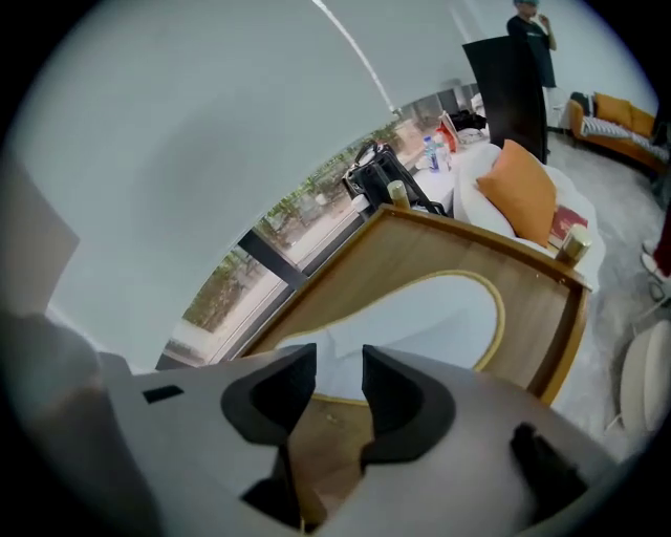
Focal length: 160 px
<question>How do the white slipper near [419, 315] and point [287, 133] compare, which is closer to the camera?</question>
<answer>the white slipper near [419, 315]</answer>
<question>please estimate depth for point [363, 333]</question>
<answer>about 16.4 centimetres</answer>
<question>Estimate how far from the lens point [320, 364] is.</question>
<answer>about 17.0 centimetres</answer>
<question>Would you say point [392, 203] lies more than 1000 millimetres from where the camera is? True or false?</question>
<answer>false</answer>
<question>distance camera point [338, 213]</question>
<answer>about 89.9 centimetres</answer>
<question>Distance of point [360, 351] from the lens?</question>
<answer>about 15.3 centimetres</answer>
